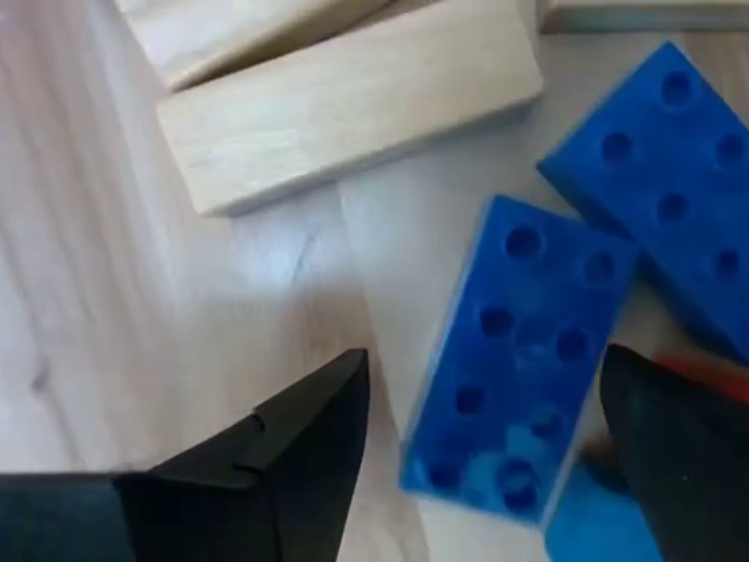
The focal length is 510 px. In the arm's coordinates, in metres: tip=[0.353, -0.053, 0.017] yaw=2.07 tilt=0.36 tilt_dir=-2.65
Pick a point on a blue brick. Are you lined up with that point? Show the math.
Blue brick: at (518, 352)
Where the gripper would land: (483, 373)
Error right in the image ≈ 0.006 m
Error up in the image ≈ 0.006 m
Image right, in the arm's axes = (cos(yaw), sin(yaw)) = (cos(2.07), sin(2.07)) = (-0.479, 0.878)
Image up, in the arm's axes = (-sin(yaw), cos(yaw)) = (-0.878, -0.479)
Move = error right × image right + error up × image up = 0.006 × (-0.479, 0.878) + 0.006 × (-0.878, -0.479) = (-0.008, 0.002) m
Target = tip + move = (0.353, -0.053) + (-0.008, 0.002) = (0.345, -0.051) m
Length of the move = √((-0.008)² + 0.002²) = 0.008 m
Lined up (within 0.02 m)? 0.008 < 0.02, so yes
